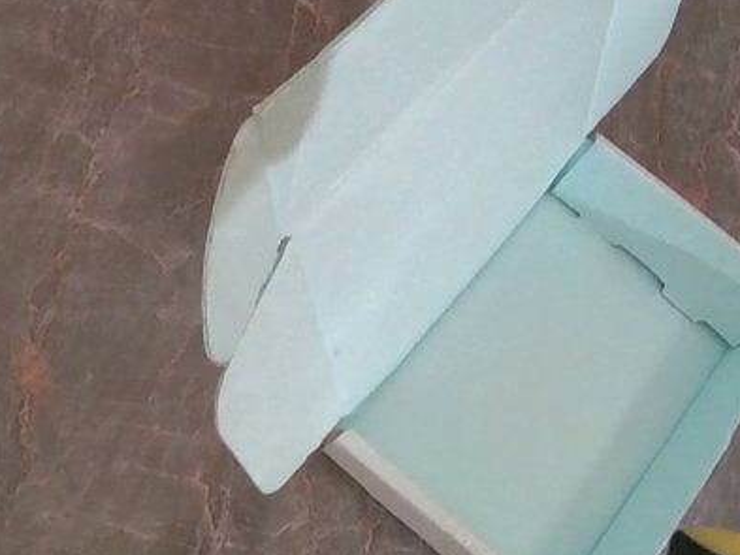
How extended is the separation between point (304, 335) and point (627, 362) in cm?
16.6

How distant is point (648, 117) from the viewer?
0.346 meters

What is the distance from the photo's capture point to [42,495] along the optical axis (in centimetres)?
24.7

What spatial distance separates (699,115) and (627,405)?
0.144 metres

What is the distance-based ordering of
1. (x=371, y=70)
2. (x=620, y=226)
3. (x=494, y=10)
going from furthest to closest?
1. (x=620, y=226)
2. (x=494, y=10)
3. (x=371, y=70)

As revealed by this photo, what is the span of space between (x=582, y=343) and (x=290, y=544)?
0.139 m

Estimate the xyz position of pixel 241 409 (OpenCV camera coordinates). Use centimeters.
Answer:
(-3.1, 3.2, 17.8)

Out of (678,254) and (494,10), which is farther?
(678,254)

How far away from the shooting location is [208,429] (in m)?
0.265

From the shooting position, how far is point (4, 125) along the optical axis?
0.288 meters

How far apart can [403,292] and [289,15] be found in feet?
0.528

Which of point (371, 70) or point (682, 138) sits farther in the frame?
point (682, 138)

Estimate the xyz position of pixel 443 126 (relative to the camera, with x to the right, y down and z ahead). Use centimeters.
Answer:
(1.8, -3.8, 18.9)

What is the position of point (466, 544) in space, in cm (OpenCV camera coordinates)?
(3.1, 8.6, 23.9)

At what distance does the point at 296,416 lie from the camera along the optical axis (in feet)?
0.688

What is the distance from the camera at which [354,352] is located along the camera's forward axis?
0.226 meters

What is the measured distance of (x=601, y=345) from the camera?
11.95 inches

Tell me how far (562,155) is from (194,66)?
0.155 meters

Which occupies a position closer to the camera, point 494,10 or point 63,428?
point 494,10

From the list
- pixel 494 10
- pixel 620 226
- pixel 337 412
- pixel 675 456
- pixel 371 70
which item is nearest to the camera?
pixel 371 70

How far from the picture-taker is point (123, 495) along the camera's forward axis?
0.252 metres

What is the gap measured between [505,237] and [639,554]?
123 mm

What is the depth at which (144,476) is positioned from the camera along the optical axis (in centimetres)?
25.6
